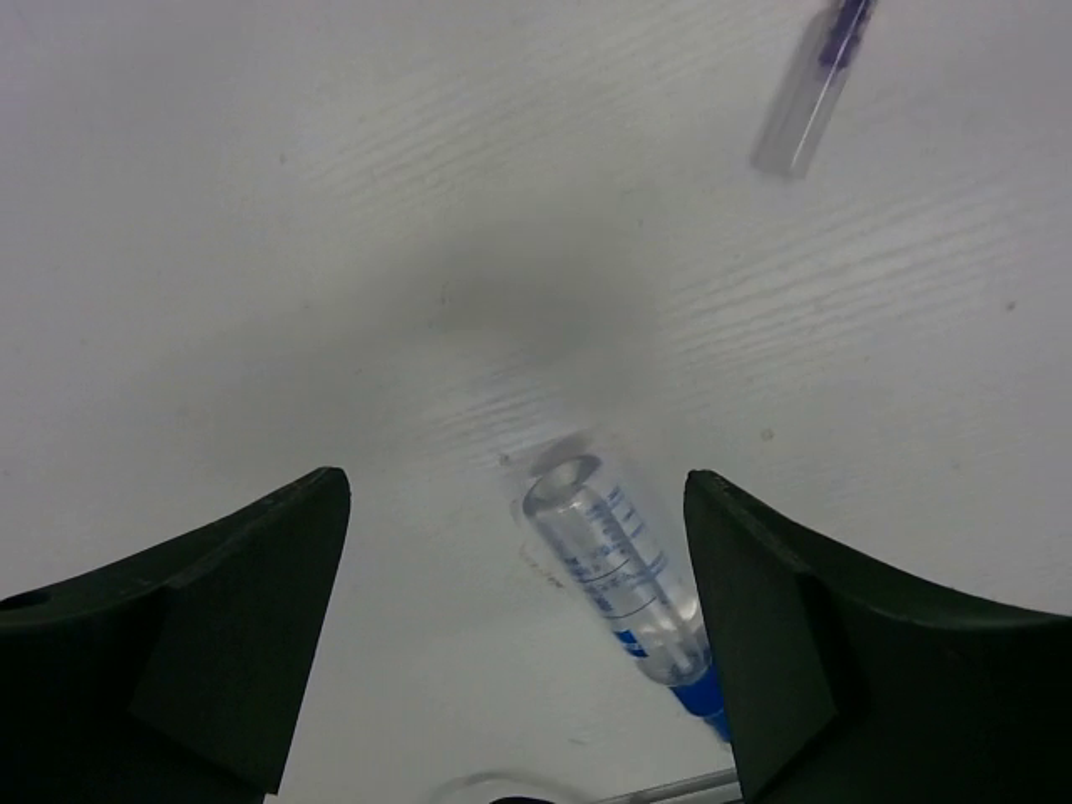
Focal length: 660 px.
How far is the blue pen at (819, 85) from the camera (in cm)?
19.6
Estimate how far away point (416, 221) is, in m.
0.209
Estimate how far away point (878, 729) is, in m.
0.065
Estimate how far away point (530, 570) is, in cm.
25.1
